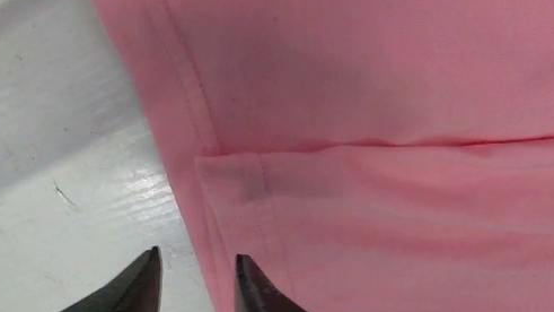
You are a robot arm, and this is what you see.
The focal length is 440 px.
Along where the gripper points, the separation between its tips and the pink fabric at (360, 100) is 2in.
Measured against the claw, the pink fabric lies right.
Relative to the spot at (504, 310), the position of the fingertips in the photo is higher.
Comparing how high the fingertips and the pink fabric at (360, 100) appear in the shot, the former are lower.
